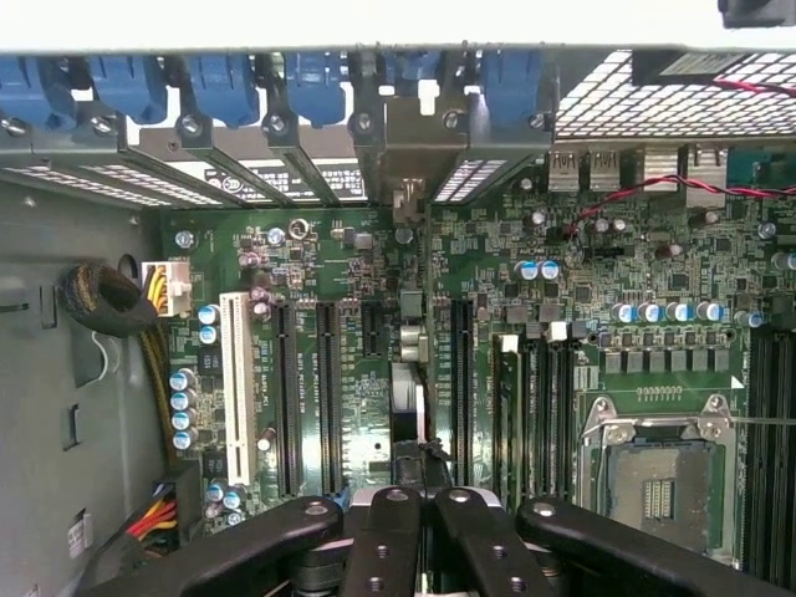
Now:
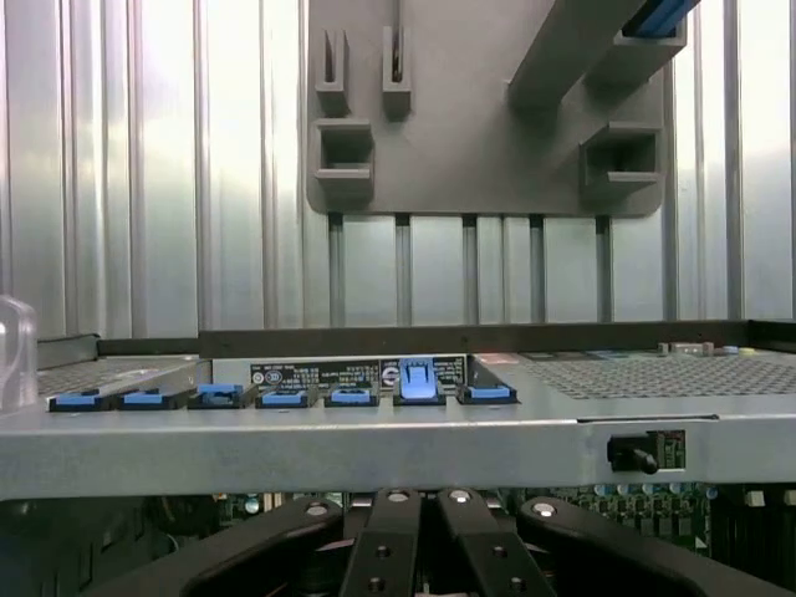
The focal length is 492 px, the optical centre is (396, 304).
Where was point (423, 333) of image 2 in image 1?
hidden
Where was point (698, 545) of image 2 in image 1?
[734, 385]
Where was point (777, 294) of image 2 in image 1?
out of view
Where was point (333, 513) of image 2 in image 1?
on the gripper
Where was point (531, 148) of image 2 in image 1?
out of view
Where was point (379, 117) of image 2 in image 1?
out of view
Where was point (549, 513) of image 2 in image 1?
on the gripper
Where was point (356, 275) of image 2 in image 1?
hidden
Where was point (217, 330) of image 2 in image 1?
hidden
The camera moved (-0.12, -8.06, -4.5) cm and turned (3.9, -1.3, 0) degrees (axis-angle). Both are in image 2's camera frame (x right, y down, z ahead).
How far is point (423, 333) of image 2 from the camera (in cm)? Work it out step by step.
Match in image 1: hidden, so can't triangulate
Depth ≈ 27.5 cm
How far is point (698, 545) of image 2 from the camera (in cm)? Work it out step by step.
Match in image 1: (734, 385)
Lens distortion: small
Without the rotation = (734, 385) rotated by (-3.9, 1.3, 0) degrees = (756, 421)
Parallax in y = 421 - 545 = -124 px
Pixels from centre = 421 - 304 = 117 px
Depth = (focal length * move down - pixels from centre * move ahead) / parallax = (492 * (-8.06) - 117 * (-4.5)) / (-124) = (-3965.52 - (-526.5)) / (-124) = -3439.02 / (-124) = 27.7 cm
